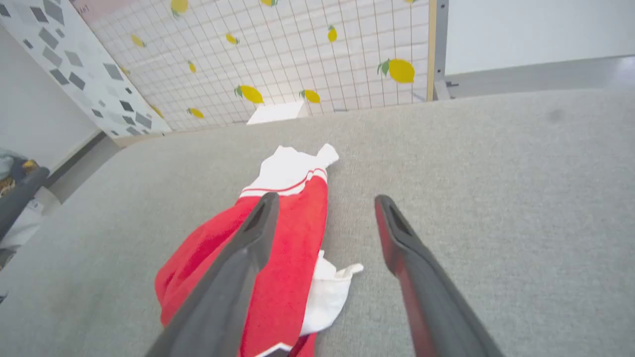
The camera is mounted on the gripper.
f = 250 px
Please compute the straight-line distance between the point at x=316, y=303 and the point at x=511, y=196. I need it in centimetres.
21.0 cm.
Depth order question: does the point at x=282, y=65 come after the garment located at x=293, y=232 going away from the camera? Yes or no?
Yes.
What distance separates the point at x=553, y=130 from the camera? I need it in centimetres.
28.0 cm.
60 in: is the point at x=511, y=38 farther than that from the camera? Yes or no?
No.
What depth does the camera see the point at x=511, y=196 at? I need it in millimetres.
234 mm.
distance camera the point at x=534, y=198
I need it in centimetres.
22.7 cm.
